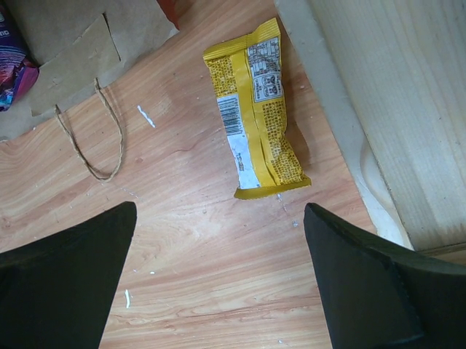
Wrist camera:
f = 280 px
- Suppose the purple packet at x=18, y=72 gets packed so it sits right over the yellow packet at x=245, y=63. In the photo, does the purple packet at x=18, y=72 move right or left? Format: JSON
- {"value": "right"}
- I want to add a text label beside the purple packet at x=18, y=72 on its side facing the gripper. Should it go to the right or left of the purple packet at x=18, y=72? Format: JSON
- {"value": "right"}
